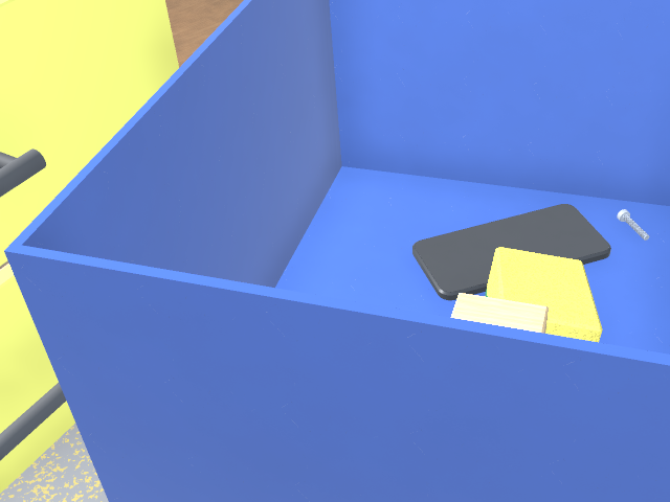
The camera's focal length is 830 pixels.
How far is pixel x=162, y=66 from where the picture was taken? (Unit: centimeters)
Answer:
51.0 cm
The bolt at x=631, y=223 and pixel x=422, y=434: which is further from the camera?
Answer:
the bolt at x=631, y=223
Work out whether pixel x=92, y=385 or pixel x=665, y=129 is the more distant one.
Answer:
pixel x=665, y=129
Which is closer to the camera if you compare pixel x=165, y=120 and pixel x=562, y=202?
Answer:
pixel x=165, y=120
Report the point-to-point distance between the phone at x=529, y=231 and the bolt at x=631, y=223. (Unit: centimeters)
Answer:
8.2 cm
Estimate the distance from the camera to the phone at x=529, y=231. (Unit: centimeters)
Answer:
65.7 cm
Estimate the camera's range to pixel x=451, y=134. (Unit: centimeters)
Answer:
70.4 cm
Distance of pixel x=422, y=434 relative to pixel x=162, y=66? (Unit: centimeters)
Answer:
29.3 cm
